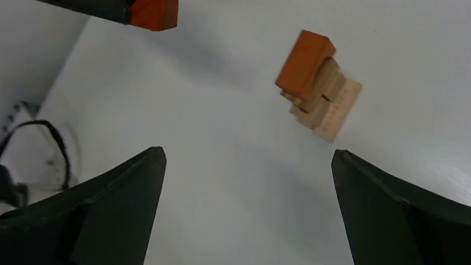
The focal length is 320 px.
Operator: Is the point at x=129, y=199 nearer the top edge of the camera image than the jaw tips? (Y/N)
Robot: N.
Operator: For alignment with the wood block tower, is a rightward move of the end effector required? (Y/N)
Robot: Y.
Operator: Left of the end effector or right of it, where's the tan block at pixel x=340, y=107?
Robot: Right.
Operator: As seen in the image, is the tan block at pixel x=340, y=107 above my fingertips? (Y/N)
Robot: Y.
